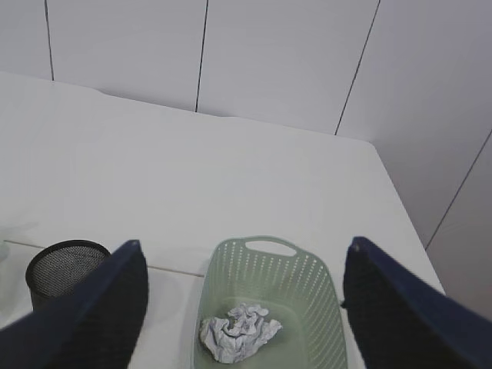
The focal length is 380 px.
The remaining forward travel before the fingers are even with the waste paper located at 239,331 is 0.22 m.
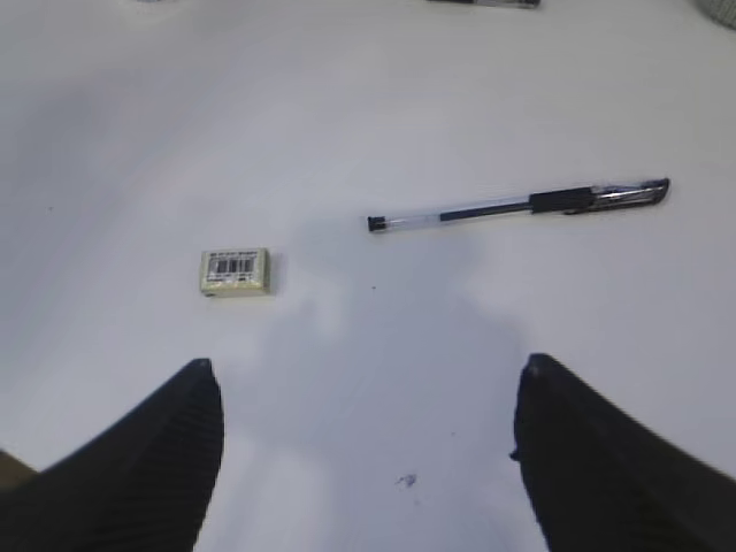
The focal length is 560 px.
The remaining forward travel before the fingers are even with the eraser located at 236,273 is 0.15 m.
